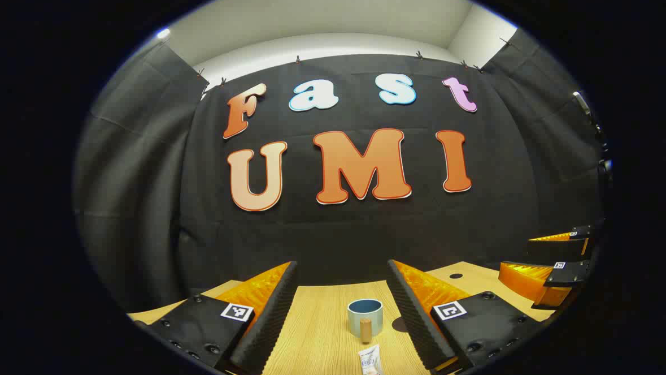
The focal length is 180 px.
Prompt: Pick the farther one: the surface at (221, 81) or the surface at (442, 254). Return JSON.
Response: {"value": "surface at (221, 81)"}

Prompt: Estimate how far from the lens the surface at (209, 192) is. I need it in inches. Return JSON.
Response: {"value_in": 29.5}

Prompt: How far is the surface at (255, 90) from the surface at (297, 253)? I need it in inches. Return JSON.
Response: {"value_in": 38.9}

